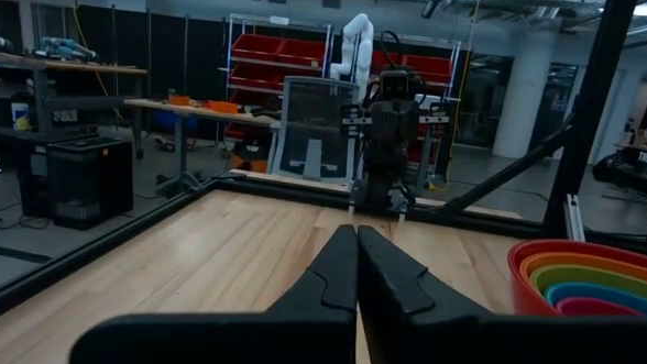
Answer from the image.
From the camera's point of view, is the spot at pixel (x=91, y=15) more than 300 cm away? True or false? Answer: true
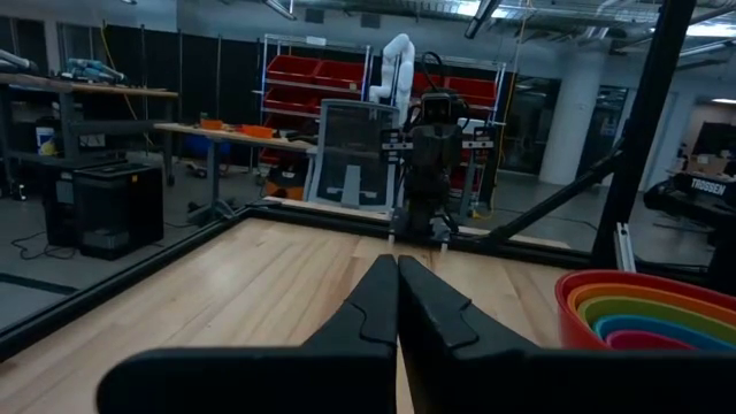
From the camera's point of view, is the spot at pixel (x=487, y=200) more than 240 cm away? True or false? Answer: true
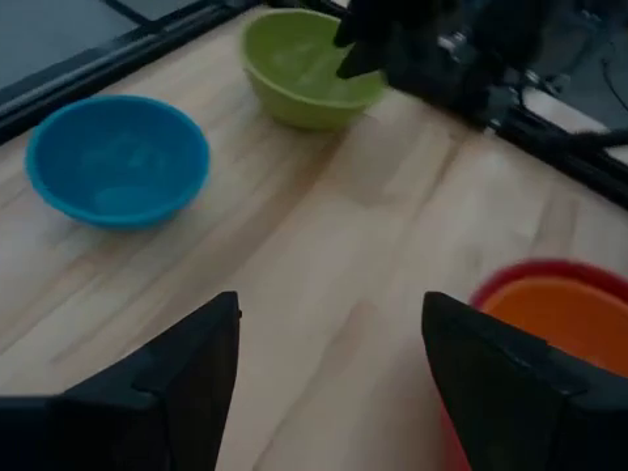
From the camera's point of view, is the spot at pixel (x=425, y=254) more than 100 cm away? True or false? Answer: false
